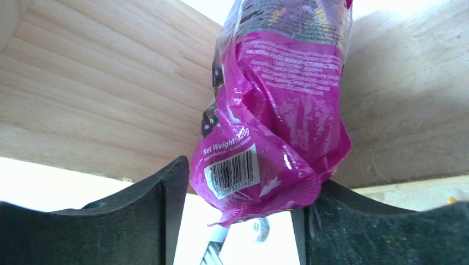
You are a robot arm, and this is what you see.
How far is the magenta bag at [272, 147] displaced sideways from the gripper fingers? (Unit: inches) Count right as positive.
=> 0.5
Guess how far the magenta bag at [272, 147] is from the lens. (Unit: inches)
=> 3.4
